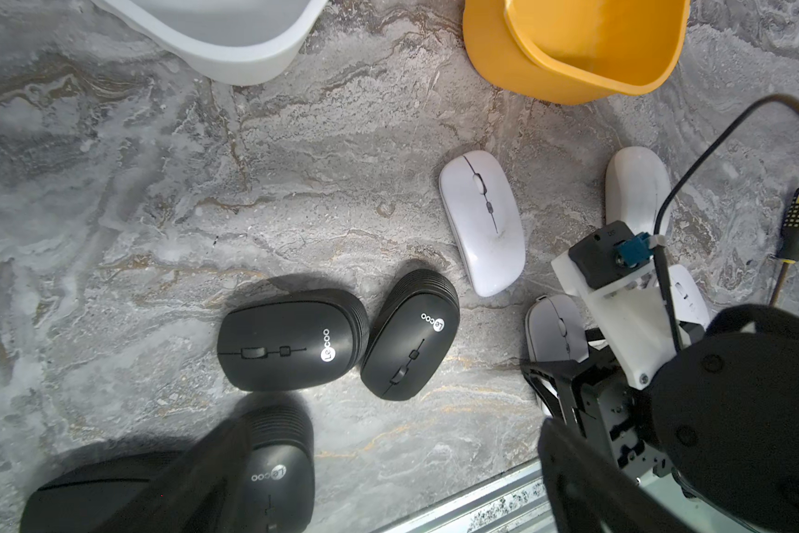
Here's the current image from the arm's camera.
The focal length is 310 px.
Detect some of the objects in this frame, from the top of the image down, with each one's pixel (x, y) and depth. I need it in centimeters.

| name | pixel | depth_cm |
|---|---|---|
| black computer mouse | [417, 325] | 22.1 |
| black computer mouse | [311, 338] | 19.7 |

